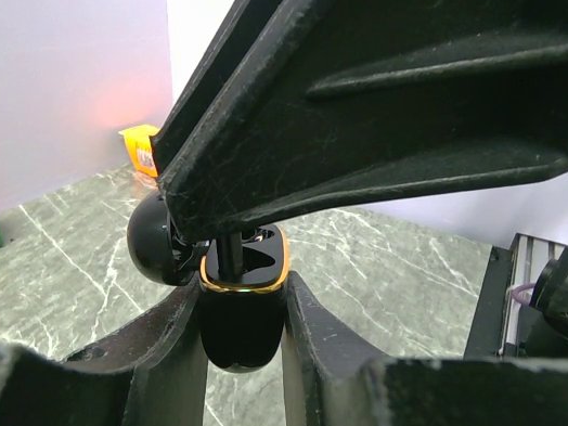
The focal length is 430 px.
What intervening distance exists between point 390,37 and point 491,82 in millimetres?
24

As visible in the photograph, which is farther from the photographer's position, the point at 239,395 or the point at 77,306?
the point at 77,306

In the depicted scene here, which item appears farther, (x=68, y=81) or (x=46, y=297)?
(x=68, y=81)

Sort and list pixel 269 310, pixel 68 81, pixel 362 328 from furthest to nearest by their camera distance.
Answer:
1. pixel 68 81
2. pixel 362 328
3. pixel 269 310

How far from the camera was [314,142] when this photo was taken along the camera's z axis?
0.077 metres

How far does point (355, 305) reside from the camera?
526 mm

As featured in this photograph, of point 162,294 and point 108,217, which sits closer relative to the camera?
point 162,294

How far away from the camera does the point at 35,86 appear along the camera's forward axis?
0.666 metres

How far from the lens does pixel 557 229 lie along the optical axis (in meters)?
0.662

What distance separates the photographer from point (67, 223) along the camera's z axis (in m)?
0.654

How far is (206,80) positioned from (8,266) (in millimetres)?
586

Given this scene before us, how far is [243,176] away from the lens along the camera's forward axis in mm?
77

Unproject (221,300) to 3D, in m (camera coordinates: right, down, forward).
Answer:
(-0.015, 0.022, 0.104)

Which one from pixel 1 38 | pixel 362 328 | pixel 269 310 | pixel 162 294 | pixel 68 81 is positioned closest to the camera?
pixel 269 310

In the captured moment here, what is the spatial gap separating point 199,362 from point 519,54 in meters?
0.102

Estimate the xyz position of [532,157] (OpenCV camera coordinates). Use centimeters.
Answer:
(4.8, -1.1, 8.4)

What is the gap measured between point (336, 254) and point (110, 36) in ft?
1.825

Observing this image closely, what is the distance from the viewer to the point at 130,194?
0.751 meters

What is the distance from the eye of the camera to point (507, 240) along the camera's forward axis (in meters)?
0.704

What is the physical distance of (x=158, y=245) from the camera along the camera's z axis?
0.321ft

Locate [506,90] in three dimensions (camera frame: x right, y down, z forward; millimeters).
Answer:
(43, -24, 84)

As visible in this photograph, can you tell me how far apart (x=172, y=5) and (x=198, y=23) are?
6.6 centimetres
